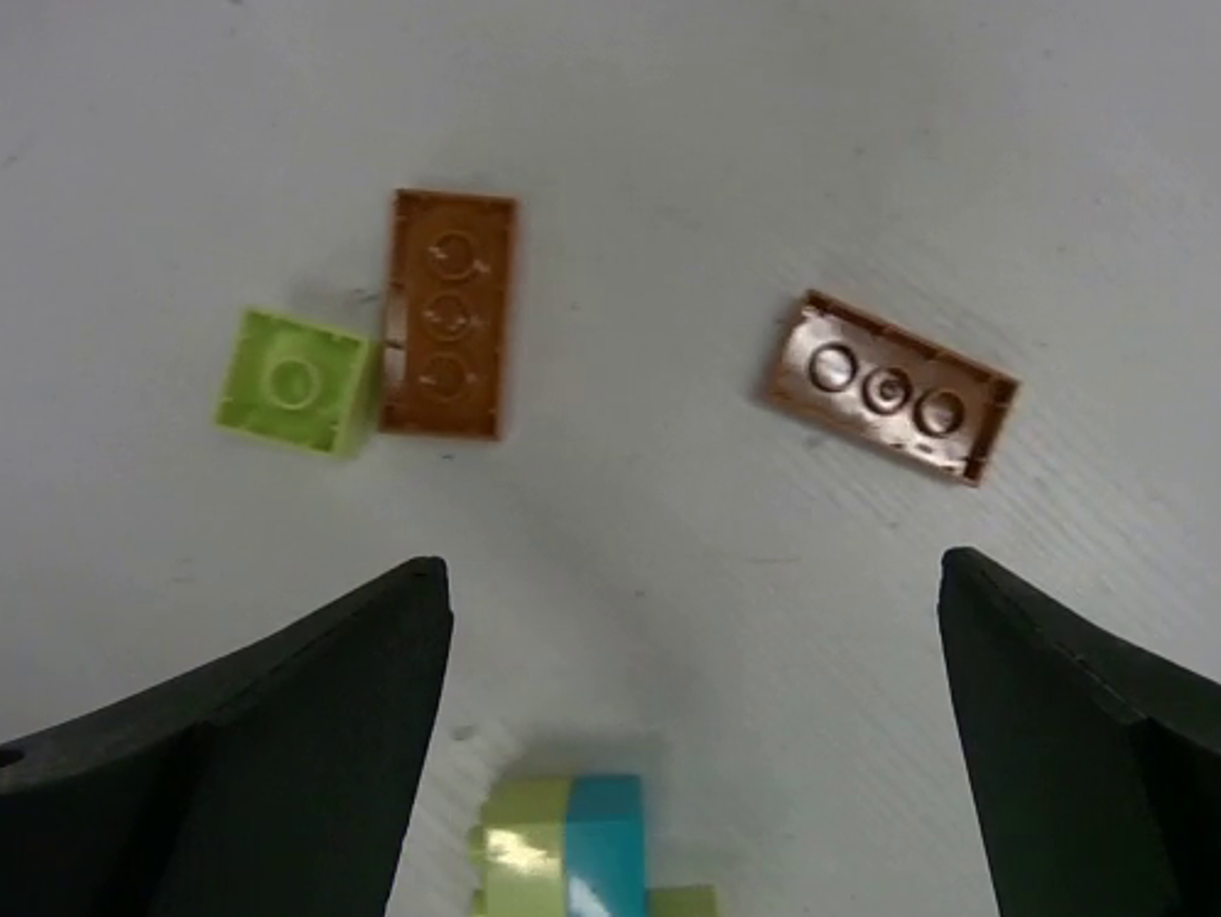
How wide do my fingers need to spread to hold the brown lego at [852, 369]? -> That'd be about 31 mm.
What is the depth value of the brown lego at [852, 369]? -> That's 263 mm.
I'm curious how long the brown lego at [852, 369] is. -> It's about 63 mm long.
